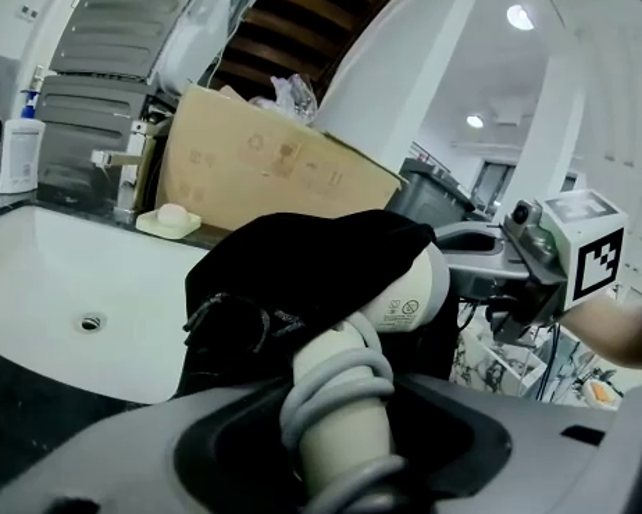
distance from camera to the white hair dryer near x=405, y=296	11.3 centimeters
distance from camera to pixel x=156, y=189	40.2 centimeters
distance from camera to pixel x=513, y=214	15.2 centimeters
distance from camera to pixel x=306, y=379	7.8 centimeters
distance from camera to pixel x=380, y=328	11.1 centimeters
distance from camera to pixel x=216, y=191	42.0 centimeters
